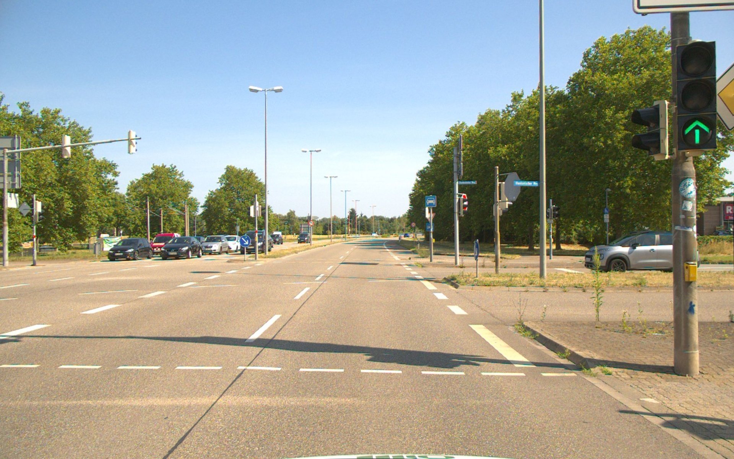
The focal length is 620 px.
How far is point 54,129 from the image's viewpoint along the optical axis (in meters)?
63.7

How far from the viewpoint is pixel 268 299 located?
14602mm

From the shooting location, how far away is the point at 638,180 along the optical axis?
43.0 meters

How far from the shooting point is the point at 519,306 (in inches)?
527

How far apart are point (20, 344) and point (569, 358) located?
734cm

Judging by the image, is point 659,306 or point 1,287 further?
point 1,287

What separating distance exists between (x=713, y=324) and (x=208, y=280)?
14.8 m

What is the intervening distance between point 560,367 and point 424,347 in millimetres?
1947

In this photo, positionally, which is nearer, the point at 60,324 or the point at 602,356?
the point at 602,356

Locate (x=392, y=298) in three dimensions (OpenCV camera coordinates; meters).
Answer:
(0.48, 1.69, 15.03)

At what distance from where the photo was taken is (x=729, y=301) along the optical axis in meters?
14.4

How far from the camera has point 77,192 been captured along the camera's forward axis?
61.2 m

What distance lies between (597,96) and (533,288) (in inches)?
1337

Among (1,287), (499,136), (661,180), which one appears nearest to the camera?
(1,287)

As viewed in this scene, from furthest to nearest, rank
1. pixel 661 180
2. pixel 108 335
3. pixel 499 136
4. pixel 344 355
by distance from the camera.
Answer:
pixel 499 136, pixel 661 180, pixel 108 335, pixel 344 355

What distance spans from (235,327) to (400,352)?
134 inches

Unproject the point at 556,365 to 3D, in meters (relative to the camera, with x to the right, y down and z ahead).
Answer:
(2.23, 1.62, 7.51)

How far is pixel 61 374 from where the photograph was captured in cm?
684

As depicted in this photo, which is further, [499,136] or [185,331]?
[499,136]

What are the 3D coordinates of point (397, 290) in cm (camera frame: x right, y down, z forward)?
(69, 172, 1714)

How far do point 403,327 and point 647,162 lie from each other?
38.3m

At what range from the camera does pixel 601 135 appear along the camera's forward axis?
41.7 m

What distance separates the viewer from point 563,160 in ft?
149
